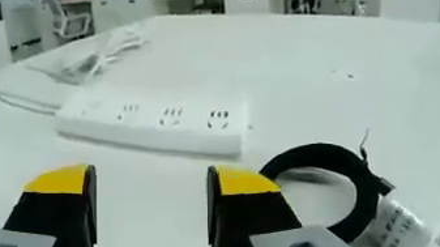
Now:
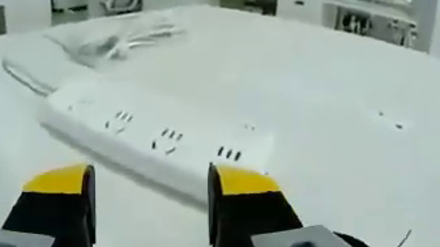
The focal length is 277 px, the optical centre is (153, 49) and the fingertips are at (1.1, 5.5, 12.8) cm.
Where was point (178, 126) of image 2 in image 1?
[176, 105]
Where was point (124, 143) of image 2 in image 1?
[136, 127]
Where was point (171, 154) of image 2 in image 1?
[176, 126]
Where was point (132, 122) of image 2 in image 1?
[139, 110]
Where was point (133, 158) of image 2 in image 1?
[147, 136]
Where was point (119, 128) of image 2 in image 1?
[130, 117]
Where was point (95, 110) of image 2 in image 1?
[106, 109]
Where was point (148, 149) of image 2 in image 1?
[157, 126]
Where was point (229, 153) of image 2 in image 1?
[219, 114]
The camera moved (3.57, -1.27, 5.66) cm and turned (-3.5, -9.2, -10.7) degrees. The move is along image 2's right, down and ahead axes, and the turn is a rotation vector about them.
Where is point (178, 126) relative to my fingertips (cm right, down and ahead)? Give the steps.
In image 1: (176, 105)
Lens distortion: small
With the camera's turn undone = (176, 105) rotated by (3.5, 9.2, 10.7) degrees = (212, 96)
Shift in x = 212 - 178 = 34 px
Pixels from centre = 212 - 153 = 59 px
Depth = (focal length * move right - pixels from centre * move ahead) / shift = (277 * 3.57 - 59 * 5.66) / 34 = (988.89 - 333.94) / 34 = 654.95 / 34 = 19.3 cm
Right of the camera = (x - centre x) * depth / focal length = (178 - 153) * 19.3 / 277 = 1.7 cm
Down from the camera = (y - centre y) * depth / focal length = (126 - 49) * 19.3 / 277 = 5.4 cm
Offset = (right, down, depth) - fingertips = (1.7, 5.4, 19.3) - (1.1, 5.5, 12.8) = (0.6, -0.1, 6.5) cm
Between the fingers? no
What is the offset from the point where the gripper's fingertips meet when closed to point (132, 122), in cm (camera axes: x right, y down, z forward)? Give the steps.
In image 1: (139, 110)
Lens distortion: small
With the camera's turn undone = (139, 110) rotated by (3.5, 9.2, 10.7) degrees = (174, 93)
Shift in x = 174 - 132 = 42 px
Pixels from centre = 174 - 153 = 21 px
Depth = (focal length * move right - pixels from centre * move ahead) / shift = (277 * 3.57 - 21 * 5.66) / 42 = (988.89 - 118.86) / 42 = 870.03 / 42 = 20.7 cm
Right of the camera = (x - centre x) * depth / focal length = (132 - 153) * 20.7 / 277 = -1.6 cm
Down from the camera = (y - centre y) * depth / focal length = (122 - 49) * 20.7 / 277 = 5.5 cm
Offset = (right, down, depth) - fingertips = (-1.6, 5.5, 20.7) - (1.1, 5.5, 12.8) = (-2.7, 0.0, 7.9) cm
Between the fingers? no
